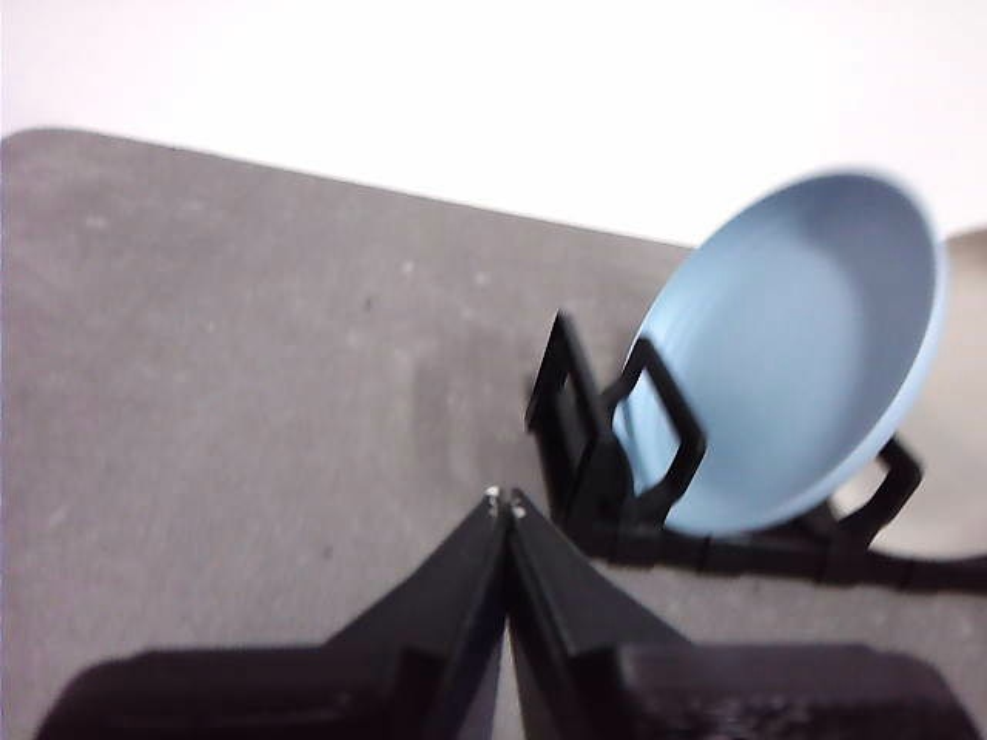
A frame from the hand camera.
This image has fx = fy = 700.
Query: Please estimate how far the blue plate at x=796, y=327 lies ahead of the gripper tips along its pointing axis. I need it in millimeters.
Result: 251
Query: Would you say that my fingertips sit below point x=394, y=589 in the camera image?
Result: no
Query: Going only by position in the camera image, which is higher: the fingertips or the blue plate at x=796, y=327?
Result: the blue plate at x=796, y=327
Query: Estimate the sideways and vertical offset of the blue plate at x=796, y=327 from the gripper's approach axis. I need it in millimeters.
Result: right: 158, then down: 40
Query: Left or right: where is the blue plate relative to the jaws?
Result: right
